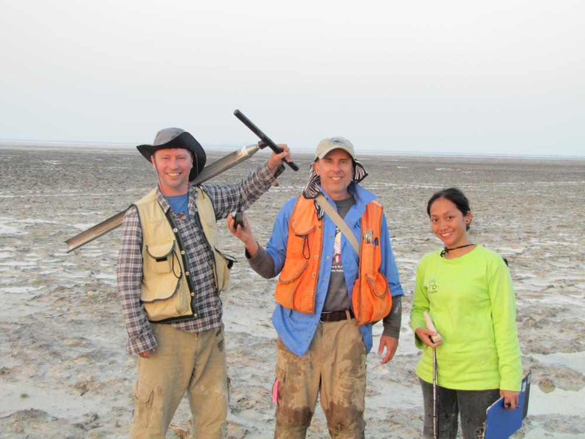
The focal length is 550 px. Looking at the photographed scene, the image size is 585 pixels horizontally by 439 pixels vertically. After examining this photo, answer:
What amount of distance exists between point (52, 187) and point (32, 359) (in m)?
14.8

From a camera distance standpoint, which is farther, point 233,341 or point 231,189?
point 233,341

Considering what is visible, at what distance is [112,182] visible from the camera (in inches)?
827

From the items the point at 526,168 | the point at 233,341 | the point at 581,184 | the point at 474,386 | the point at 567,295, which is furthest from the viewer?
the point at 526,168

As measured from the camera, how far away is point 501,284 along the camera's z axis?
3000 millimetres

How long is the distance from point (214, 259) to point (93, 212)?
11.0m

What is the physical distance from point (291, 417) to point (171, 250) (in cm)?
118

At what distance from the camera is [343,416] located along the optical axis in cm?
314

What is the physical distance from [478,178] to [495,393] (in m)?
29.1

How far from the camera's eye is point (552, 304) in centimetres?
691

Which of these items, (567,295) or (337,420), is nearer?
(337,420)

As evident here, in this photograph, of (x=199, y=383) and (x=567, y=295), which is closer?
(x=199, y=383)

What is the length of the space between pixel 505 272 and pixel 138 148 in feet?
7.51

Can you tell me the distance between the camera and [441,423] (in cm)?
316

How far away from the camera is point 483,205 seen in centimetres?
1700

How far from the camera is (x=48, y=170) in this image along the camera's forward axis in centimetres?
2589

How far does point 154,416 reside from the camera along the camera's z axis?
307cm

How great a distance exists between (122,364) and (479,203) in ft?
48.0

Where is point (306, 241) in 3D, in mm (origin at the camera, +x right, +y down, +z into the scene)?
(84, 129, 3242)

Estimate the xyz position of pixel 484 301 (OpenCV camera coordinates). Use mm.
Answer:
(1061, 452, 3055)

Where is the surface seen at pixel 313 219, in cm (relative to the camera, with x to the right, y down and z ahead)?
(13, 0, 327)

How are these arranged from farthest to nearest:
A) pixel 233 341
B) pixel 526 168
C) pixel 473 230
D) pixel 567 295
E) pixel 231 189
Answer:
1. pixel 526 168
2. pixel 473 230
3. pixel 567 295
4. pixel 233 341
5. pixel 231 189

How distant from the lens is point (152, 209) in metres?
3.13
